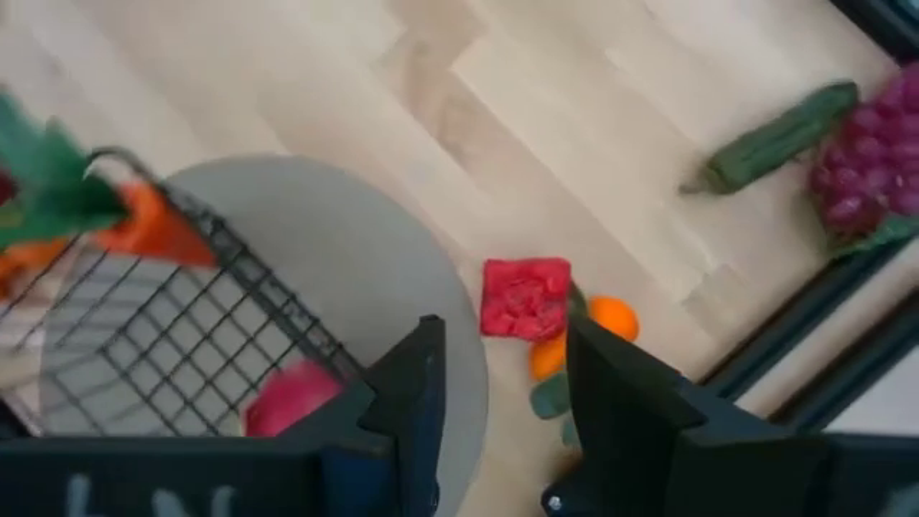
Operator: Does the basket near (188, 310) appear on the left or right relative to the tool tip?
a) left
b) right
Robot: a
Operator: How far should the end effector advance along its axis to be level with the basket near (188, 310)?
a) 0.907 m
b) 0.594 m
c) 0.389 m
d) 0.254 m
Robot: d
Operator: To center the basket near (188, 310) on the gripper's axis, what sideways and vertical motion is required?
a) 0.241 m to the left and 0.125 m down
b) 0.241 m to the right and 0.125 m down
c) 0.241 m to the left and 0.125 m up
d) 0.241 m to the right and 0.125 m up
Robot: a
